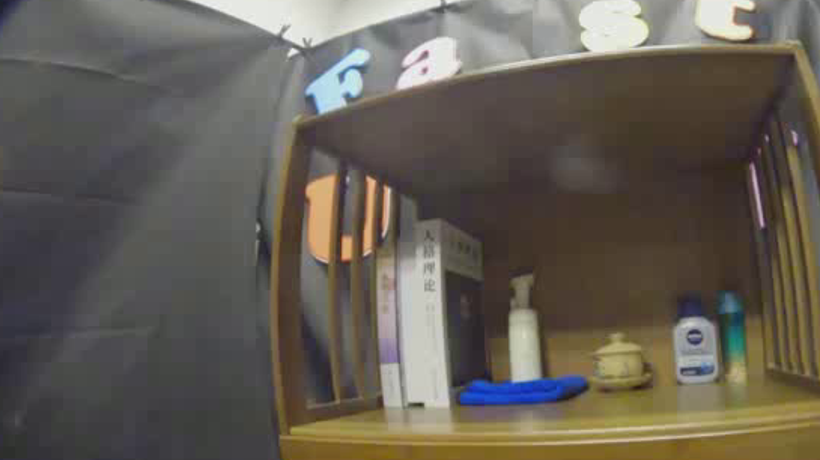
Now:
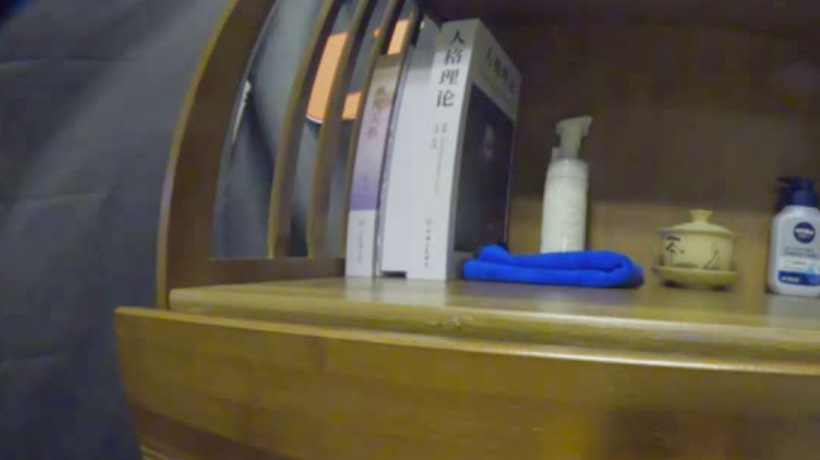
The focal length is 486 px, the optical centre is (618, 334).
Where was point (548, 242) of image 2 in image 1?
[516, 369]
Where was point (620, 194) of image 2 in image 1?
[562, 325]
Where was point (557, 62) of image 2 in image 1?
[502, 222]
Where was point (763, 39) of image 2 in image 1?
[652, 180]
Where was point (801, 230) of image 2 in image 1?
[692, 336]
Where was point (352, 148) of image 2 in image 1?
[374, 317]
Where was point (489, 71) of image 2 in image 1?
[455, 253]
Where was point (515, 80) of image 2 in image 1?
[476, 248]
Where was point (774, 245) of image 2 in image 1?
[674, 349]
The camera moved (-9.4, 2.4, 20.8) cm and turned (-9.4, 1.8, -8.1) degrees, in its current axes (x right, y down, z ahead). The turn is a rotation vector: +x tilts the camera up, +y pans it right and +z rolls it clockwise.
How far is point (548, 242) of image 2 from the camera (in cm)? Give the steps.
Same point in image 1: (516, 369)
Lens distortion: too large to triangulate
Depth ~ 45.6 cm
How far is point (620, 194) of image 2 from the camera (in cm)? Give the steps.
Same point in image 1: (562, 325)
Lens distortion: too large to triangulate
Depth ~ 49.7 cm
